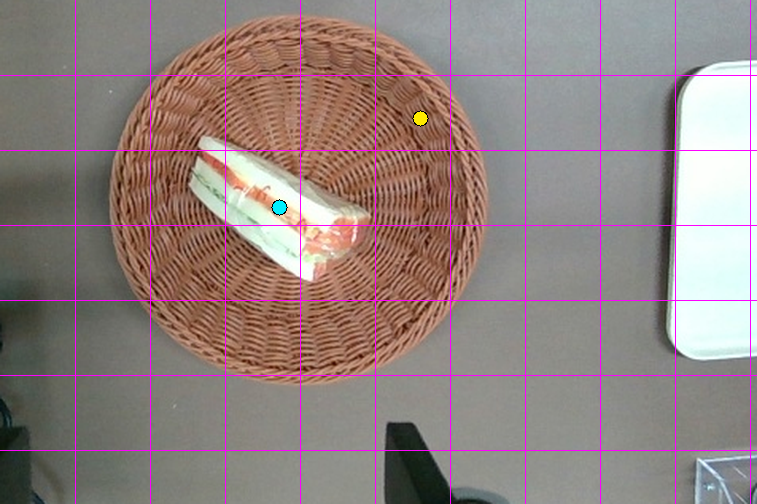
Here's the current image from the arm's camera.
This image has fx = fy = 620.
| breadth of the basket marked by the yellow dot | 29.3 cm |
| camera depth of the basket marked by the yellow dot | 49.5 cm |
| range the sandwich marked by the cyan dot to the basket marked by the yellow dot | 14.8 cm |
